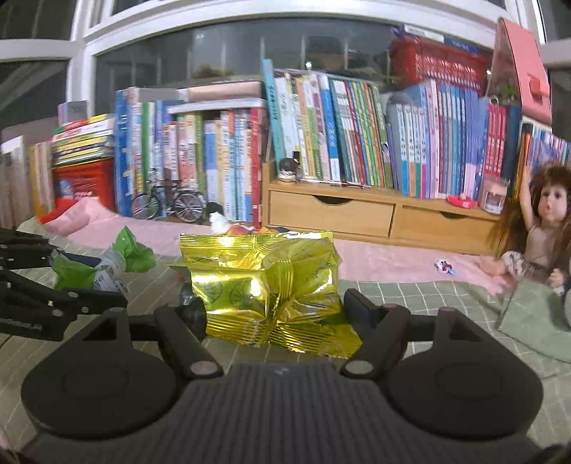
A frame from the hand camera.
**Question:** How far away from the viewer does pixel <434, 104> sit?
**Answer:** 15.2 inches

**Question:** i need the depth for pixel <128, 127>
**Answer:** 18.3 inches

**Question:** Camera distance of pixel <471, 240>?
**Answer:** 16.9 inches

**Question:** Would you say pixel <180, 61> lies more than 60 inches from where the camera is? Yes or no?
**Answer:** no

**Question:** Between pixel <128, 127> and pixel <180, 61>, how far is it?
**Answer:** 14.6 inches

